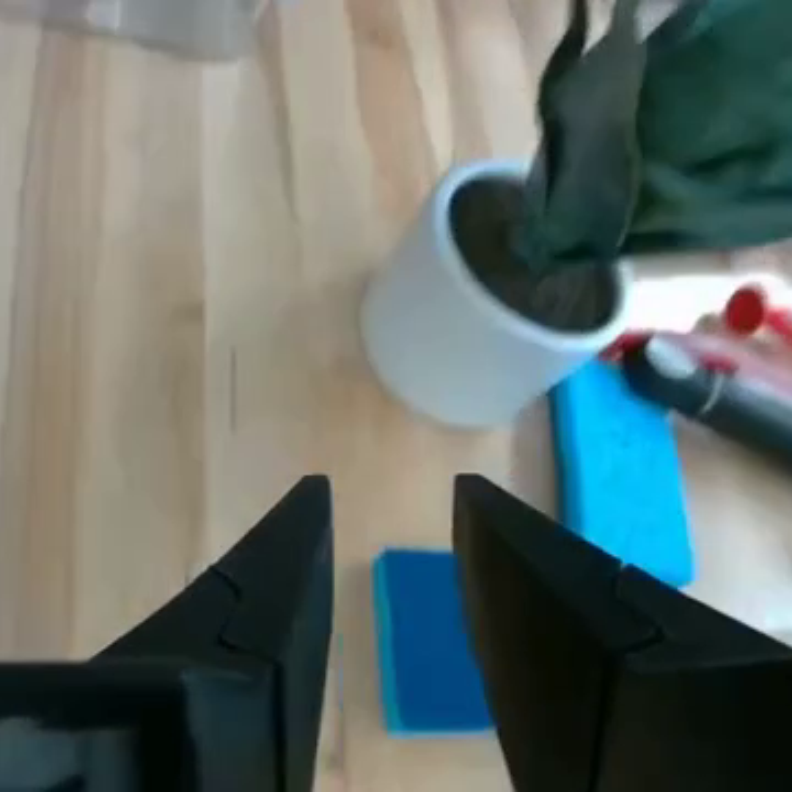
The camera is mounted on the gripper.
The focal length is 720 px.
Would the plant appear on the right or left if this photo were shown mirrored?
left
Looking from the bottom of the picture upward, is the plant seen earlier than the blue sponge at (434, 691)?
no
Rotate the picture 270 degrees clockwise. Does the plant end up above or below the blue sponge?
above
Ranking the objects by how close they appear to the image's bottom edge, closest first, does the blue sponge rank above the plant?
yes
